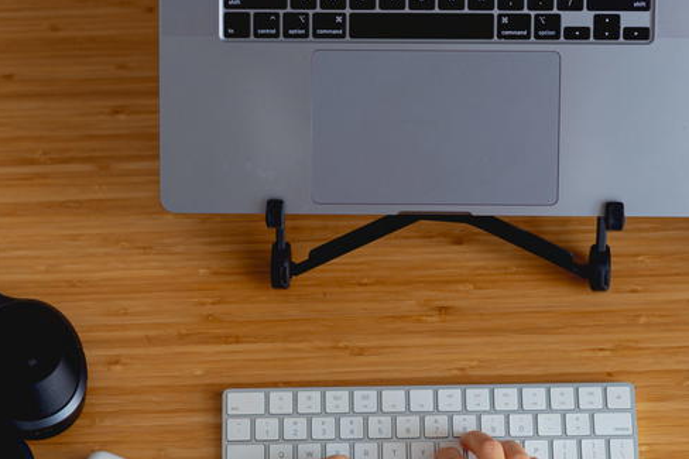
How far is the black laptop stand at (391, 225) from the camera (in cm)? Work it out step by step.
Opposite edges: (265, 223), (623, 227)
Actual size: about 30.6 cm
Size in pixels = sqrt((623 - 265)^2 + (227 - 223)^2) = 358 px
Focal length: about 1220 px
Distance from the camera = focal length * actual size / size in pixels = 1220 * 30.6 / 358 = 104.3 cm
